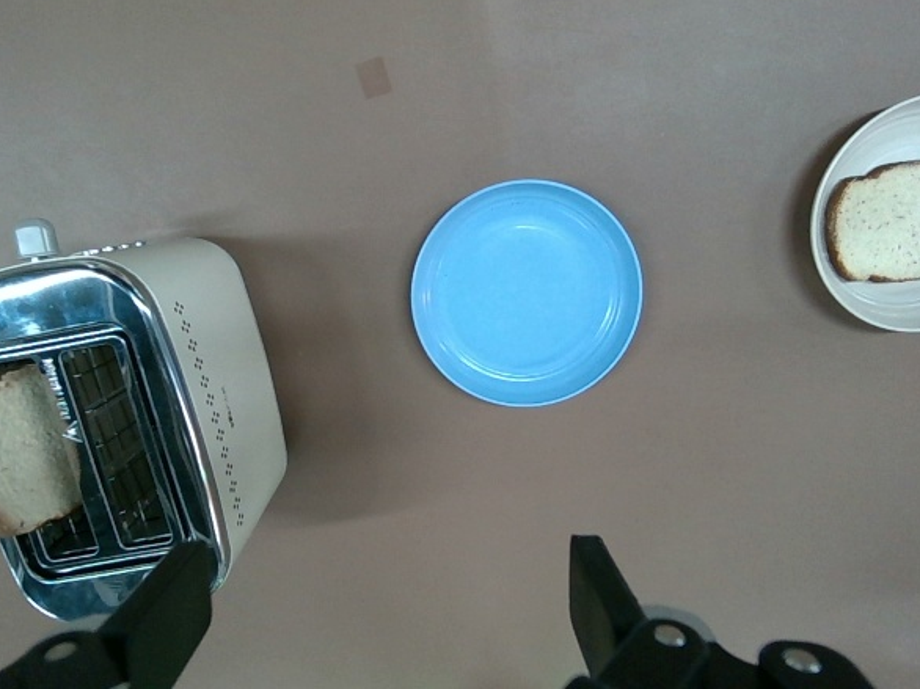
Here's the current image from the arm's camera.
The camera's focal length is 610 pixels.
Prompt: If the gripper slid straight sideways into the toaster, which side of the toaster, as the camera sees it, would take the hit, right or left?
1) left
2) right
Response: 2

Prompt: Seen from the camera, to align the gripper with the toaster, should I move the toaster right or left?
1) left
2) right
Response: 2

